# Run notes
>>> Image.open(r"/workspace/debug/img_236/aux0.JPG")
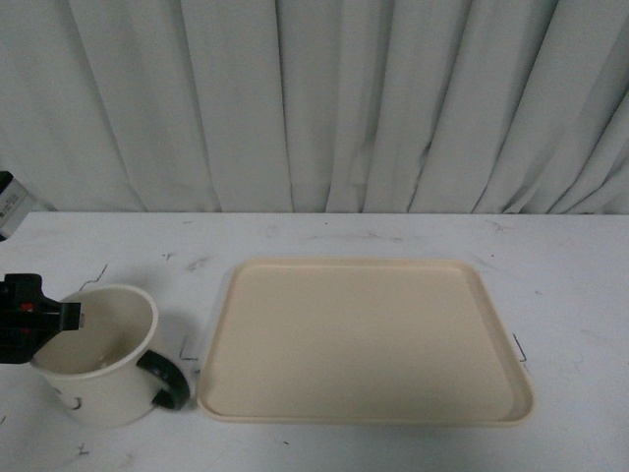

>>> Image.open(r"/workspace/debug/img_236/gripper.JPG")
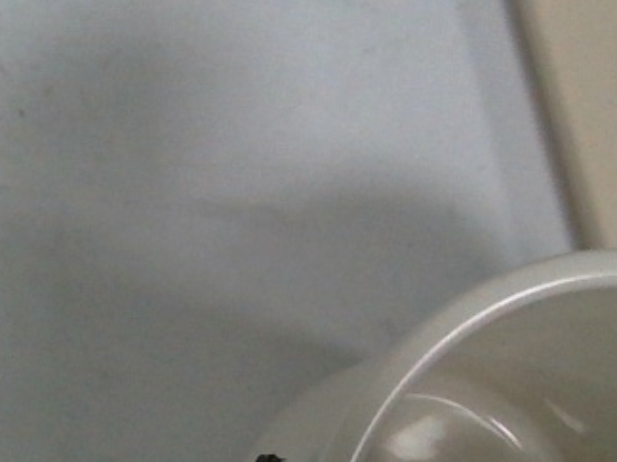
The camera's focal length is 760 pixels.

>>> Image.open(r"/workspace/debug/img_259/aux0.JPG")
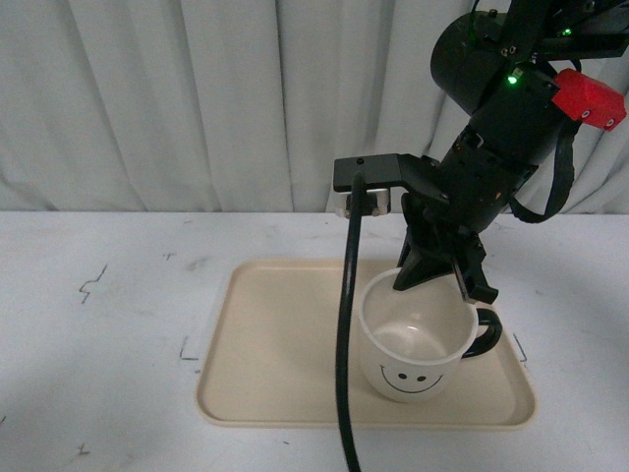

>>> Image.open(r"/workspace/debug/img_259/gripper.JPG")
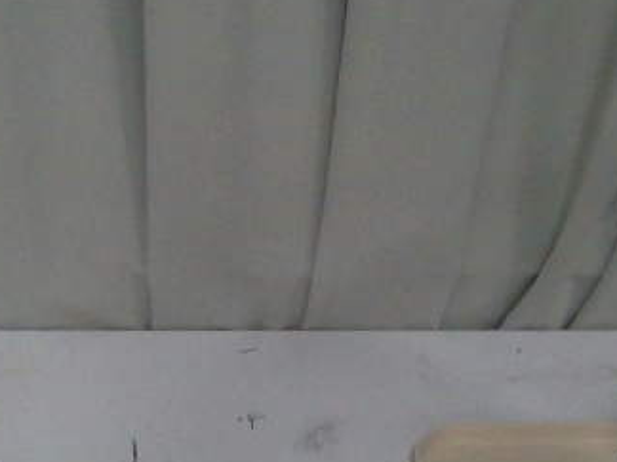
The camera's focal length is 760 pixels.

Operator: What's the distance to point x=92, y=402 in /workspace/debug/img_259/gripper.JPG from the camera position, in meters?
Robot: 0.502 metres
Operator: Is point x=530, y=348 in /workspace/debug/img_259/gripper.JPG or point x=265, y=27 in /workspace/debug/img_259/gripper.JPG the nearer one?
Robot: point x=265, y=27 in /workspace/debug/img_259/gripper.JPG
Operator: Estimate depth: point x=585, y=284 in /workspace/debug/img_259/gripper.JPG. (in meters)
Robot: 0.615 metres
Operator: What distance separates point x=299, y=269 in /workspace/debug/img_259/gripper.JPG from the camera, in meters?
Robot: 0.564 metres
